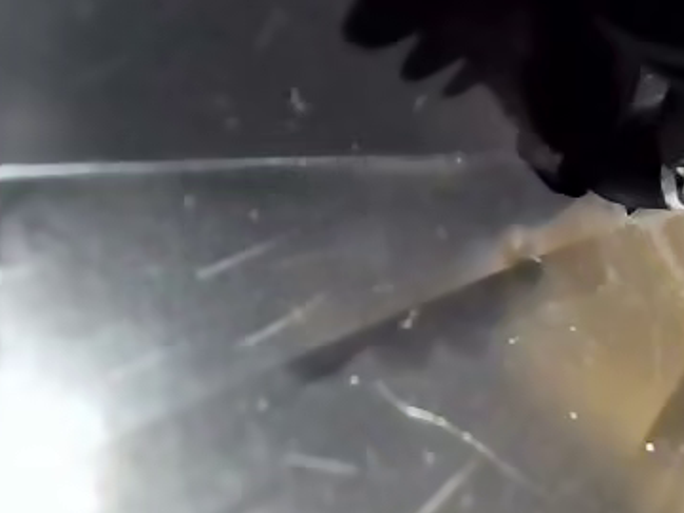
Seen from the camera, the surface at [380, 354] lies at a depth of 3.4 inches.
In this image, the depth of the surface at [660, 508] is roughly 3.9 inches.
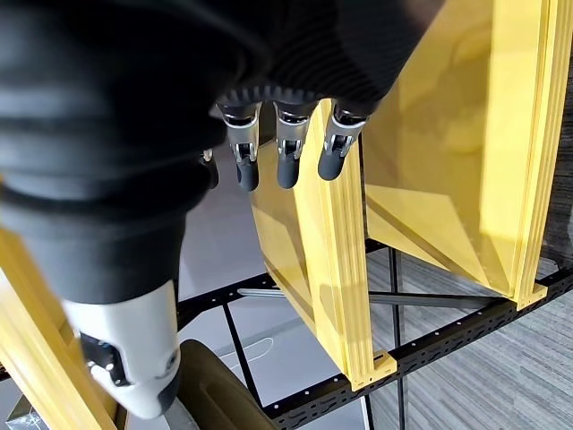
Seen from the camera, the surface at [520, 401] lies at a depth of 27.5 inches.
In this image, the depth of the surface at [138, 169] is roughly 2.0 inches.
